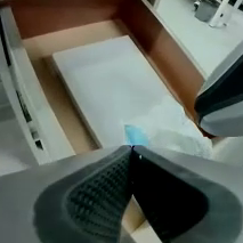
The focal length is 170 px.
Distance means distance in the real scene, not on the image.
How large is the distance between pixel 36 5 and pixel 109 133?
0.153 meters

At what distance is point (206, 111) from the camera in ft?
0.449

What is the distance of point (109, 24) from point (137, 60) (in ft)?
0.260

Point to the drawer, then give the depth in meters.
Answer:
(157, 40), 0.218 meters

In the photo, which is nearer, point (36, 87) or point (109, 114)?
point (36, 87)

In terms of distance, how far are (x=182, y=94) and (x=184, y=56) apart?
0.057 meters

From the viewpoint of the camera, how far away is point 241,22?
239.1 centimetres

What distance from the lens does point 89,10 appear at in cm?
19.4

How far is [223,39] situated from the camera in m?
1.739

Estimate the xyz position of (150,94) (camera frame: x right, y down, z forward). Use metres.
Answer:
(0.036, -0.033, 0.209)

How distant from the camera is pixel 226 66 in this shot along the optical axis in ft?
0.455

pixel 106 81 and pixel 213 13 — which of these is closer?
pixel 106 81

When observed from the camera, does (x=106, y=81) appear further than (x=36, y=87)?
Yes

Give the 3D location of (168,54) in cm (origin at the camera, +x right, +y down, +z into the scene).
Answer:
(6.5, -9.1, 21.9)

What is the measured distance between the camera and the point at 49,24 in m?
0.178

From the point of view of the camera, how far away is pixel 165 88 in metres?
0.223

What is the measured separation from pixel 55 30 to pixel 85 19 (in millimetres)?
45

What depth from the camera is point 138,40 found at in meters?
0.245
